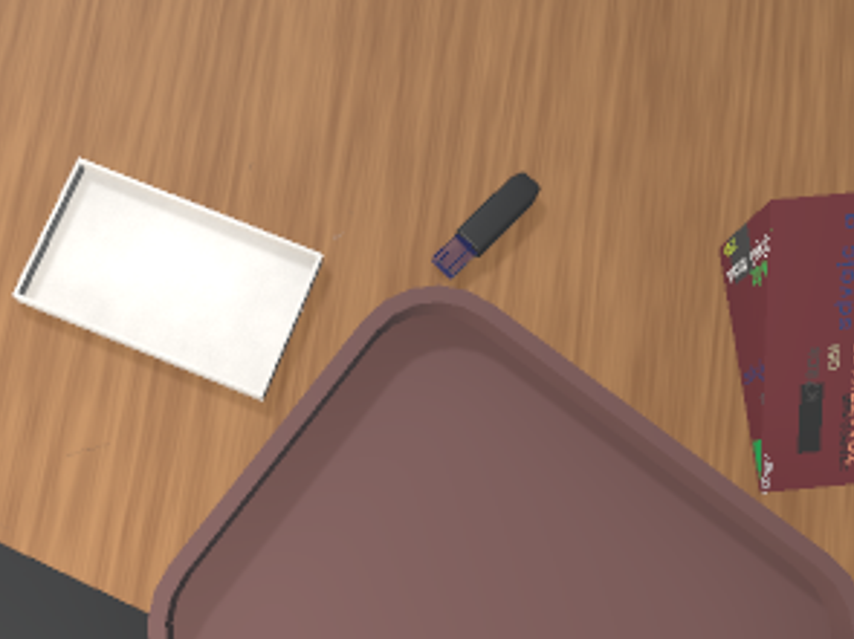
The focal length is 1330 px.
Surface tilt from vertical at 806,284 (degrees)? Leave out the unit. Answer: 56
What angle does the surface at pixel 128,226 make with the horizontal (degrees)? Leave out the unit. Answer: 0
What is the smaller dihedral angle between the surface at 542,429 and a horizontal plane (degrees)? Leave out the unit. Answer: 0
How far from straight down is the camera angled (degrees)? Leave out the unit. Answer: 13
